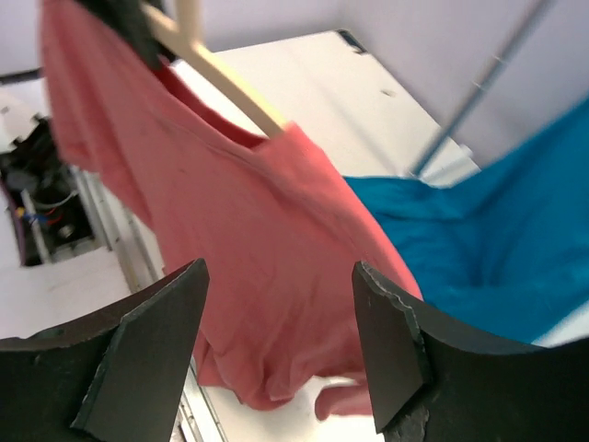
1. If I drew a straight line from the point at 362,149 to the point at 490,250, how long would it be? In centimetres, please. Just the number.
32.2
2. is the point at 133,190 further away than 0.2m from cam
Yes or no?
yes
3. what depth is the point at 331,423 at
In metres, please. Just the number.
0.486
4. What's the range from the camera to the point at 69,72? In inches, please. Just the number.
13.8
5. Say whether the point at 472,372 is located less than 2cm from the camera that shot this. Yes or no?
no
